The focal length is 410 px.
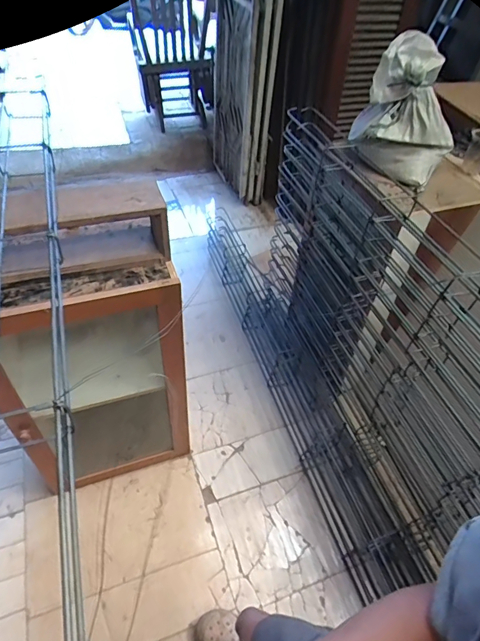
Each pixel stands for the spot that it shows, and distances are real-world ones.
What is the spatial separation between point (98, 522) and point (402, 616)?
1.322 metres

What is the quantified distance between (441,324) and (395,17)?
190.1cm

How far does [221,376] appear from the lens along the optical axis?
191.0 centimetres

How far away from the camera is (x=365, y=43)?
2.335 m

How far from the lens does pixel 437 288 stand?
102.1cm

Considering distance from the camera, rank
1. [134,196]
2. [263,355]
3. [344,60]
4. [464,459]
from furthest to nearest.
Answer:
[344,60] → [263,355] → [464,459] → [134,196]

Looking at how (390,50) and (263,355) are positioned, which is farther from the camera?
(263,355)

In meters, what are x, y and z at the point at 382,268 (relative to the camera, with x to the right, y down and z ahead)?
(0.414, -0.152, 1.194)

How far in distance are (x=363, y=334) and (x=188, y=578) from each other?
3.262 feet

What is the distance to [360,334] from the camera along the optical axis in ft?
4.485

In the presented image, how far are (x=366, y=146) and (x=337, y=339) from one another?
0.653 metres

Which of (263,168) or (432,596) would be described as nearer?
(432,596)

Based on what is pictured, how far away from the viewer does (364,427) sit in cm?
150.9

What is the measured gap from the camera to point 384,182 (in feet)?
4.205

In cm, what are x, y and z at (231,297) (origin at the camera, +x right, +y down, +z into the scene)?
(-4.8, -12.6, 229.0)

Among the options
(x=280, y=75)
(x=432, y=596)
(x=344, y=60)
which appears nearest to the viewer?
(x=432, y=596)

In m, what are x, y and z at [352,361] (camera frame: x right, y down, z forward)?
(0.403, 0.145, 1.468)

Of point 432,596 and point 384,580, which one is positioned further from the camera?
point 384,580

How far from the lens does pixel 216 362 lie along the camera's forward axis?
6.644ft

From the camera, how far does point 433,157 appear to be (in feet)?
4.415

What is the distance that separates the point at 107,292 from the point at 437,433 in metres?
0.960

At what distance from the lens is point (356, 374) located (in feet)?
4.854

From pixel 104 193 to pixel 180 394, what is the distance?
0.654 metres
